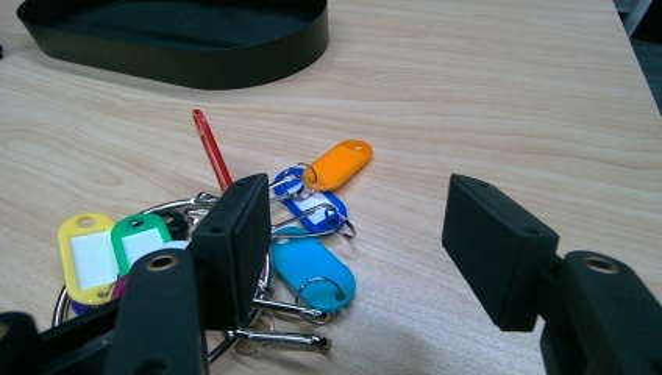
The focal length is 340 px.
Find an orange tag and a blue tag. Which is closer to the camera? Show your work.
Orange tag: pixel (348, 157), depth: about 18.4 cm
Blue tag: pixel (311, 269), depth: about 13.6 cm
Depths: 13.6 < 18.4
Answer: blue tag
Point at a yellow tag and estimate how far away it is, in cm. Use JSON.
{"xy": [83, 233], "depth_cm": 14.5}
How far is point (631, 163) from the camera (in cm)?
18.0
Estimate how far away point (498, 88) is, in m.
0.233
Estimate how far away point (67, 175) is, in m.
0.191
